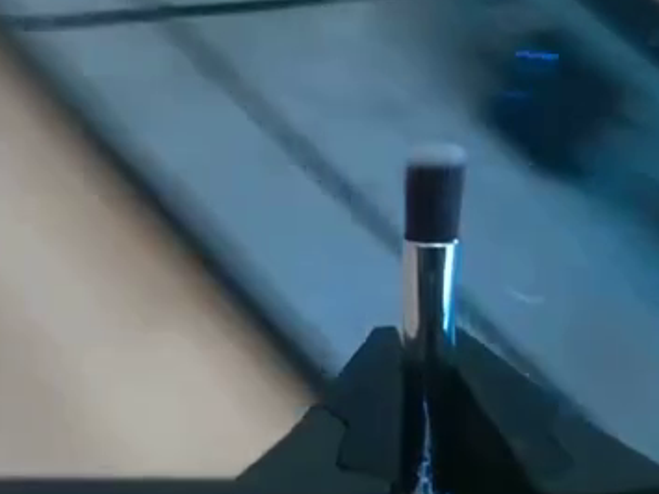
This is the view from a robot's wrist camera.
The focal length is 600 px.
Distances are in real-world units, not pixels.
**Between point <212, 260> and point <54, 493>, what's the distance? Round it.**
Roughly 0.4 m.

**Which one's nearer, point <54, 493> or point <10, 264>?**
Point <54, 493> is nearer.

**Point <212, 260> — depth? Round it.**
0.4 m from the camera.

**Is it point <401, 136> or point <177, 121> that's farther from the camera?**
Farther: point <401, 136>

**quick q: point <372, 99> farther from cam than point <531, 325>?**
Yep.

